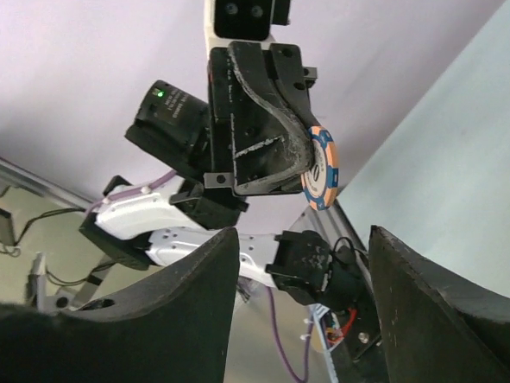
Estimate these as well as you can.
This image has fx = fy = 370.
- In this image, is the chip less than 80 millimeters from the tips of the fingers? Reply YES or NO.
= YES
